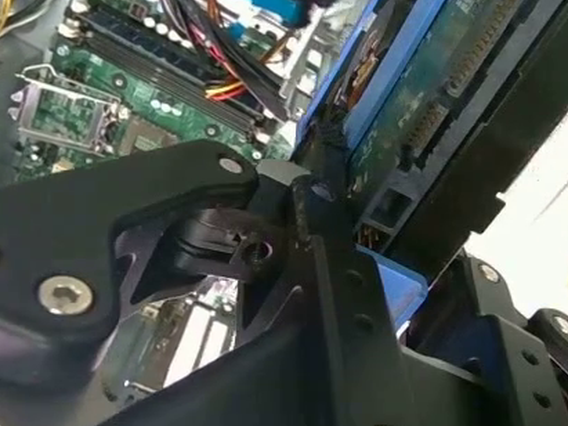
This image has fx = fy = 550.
What's the depth to point (x=154, y=97) in millimeters?
Answer:
Approximately 419 millimeters
Estimate the real-world distance between point (x=44, y=104) and point (x=505, y=347). I need it in millimeters.
Answer:
Approximately 421 millimeters
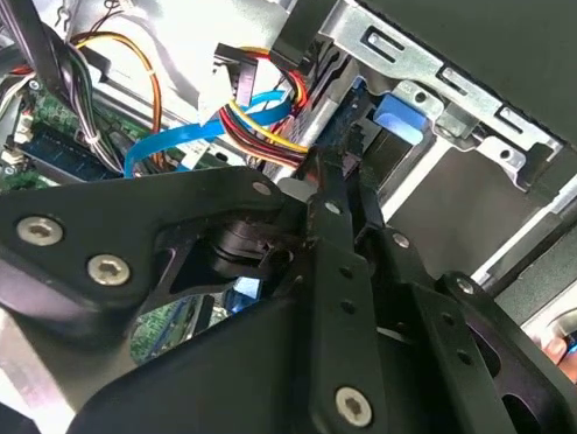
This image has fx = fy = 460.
What's the depth to point (x=337, y=39) in millimeters?
Answer:
Approximately 125 millimeters
Estimate the real-world distance between point (x=69, y=279) and point (x=254, y=270). I need it in millimeters.
Answer:
Approximately 50 millimeters
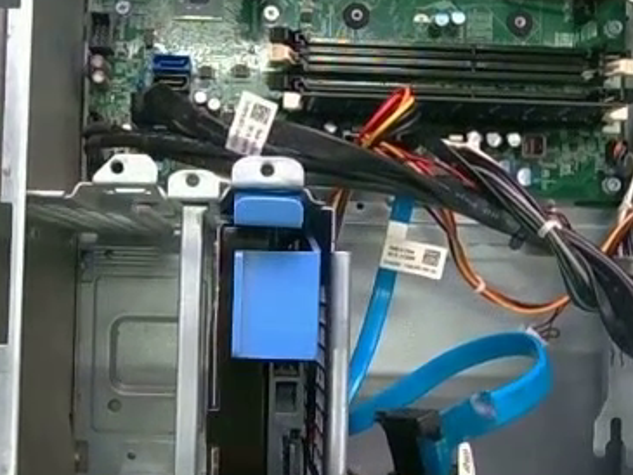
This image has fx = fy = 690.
What's the depth to point (x=411, y=425) in millimeters?
Answer:
Approximately 188 millimeters
Estimate the real-world distance between point (x=619, y=340) and point (x=224, y=195). I need it in millimeters.
Answer:
Approximately 154 millimeters
